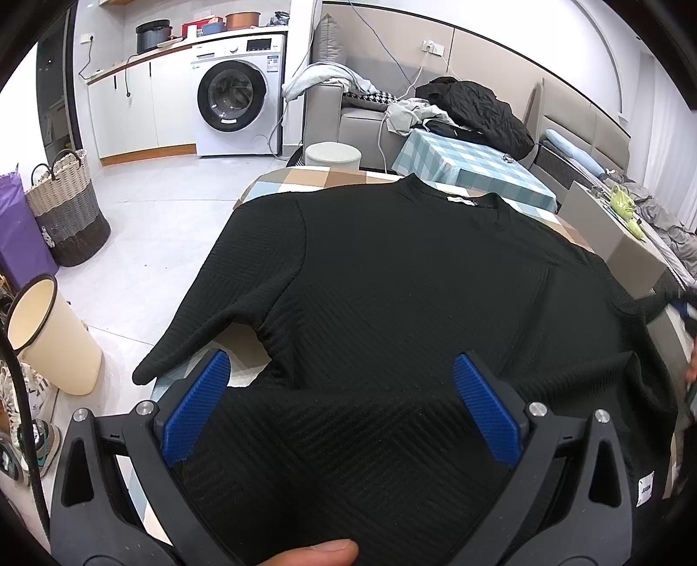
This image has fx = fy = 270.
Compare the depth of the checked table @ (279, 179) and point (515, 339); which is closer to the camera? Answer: The closer one is point (515, 339).
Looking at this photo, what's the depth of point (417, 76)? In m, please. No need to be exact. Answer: Looks like 1.96m.
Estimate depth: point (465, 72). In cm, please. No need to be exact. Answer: Roughly 193cm.
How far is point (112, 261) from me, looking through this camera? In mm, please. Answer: 930mm, roughly.
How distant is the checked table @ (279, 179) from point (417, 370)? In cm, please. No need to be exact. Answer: 41cm or so.
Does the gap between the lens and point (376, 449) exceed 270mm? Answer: No
